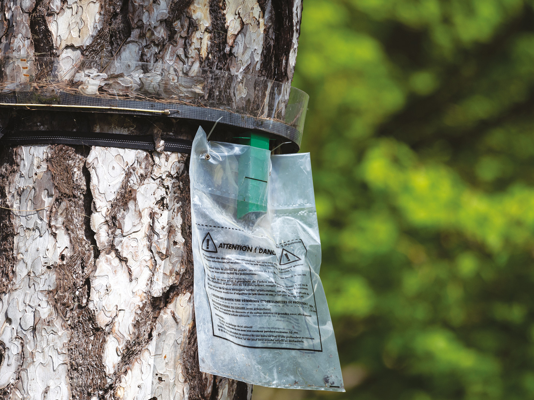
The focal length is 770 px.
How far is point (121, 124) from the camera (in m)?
0.85
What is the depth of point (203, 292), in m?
0.86
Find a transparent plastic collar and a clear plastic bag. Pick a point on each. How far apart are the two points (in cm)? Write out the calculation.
Transparent plastic collar: pixel (122, 86), depth ≈ 84.0 cm
Clear plastic bag: pixel (258, 269), depth ≈ 90.6 cm
Gap across the image ≈ 25.2 cm
Depth gap = 90.6 - 84.0 = 6.6 cm
Distance = √(gap across the image² + depth gap²) = √(25.2² + 6.6²) = 26.0 cm
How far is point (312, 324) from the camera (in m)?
0.92
